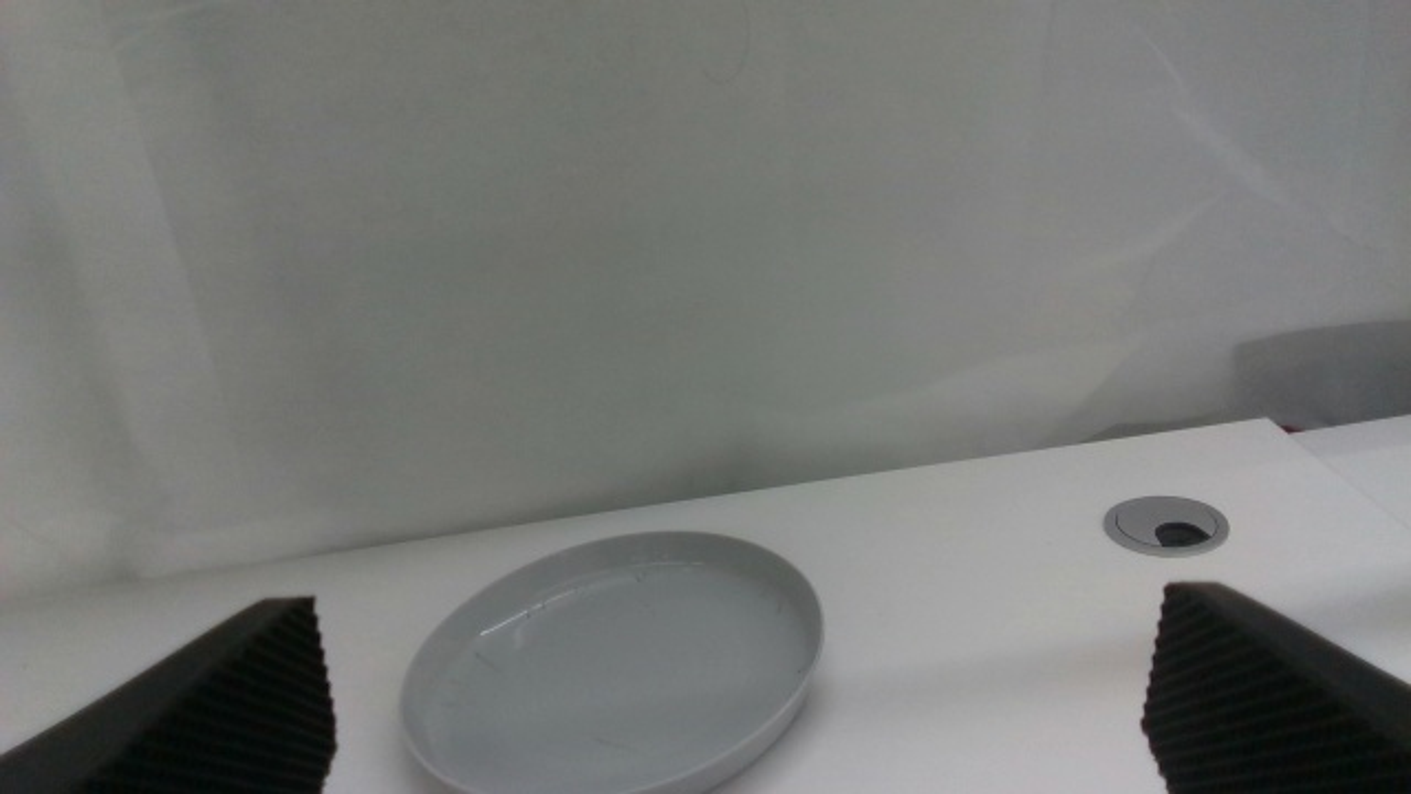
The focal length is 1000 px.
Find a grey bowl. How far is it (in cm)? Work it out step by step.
Pixel: (620, 664)
Opposite edges: (413, 662), (816, 662)
Size in pixels = 816 - 413 = 403 px
Physical size ≈ 18.3 cm
Distance from the camera = focal length × physical size / size in pixels = 1000 × 18.3 / 403 = 45.4 cm
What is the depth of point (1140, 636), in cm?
43.1
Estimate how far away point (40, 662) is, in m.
0.556
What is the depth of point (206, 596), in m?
0.594
